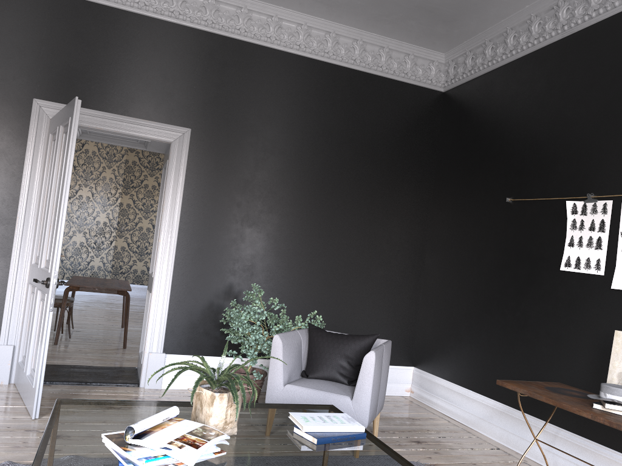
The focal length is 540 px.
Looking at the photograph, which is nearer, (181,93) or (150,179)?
(181,93)

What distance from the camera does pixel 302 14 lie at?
5.55 metres

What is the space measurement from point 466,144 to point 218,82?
8.73 feet

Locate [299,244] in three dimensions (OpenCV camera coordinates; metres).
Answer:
(-0.12, 0.00, 5.67)

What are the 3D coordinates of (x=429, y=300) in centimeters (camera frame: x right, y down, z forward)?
(132, 64, 602)

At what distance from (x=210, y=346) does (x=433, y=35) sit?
397 centimetres

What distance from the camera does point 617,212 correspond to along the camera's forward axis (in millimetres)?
3892

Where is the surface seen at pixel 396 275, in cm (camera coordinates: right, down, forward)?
(97, 35, 607)

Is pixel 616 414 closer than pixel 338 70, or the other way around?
pixel 616 414

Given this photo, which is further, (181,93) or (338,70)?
(338,70)

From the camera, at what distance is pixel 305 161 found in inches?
224

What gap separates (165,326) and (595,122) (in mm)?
4124

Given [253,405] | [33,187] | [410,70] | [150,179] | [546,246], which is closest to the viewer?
[253,405]

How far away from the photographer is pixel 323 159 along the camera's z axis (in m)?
5.76

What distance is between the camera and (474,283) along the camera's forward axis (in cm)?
532

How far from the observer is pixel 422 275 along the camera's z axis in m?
6.18

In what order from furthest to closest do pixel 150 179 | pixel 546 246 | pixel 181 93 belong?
pixel 150 179, pixel 181 93, pixel 546 246

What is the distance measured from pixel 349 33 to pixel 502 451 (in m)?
4.33

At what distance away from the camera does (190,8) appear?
5.22m

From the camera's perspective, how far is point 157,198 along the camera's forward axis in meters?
13.9

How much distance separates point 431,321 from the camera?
5929mm

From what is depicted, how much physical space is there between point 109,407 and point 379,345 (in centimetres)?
210

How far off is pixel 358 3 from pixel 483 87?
1.55m
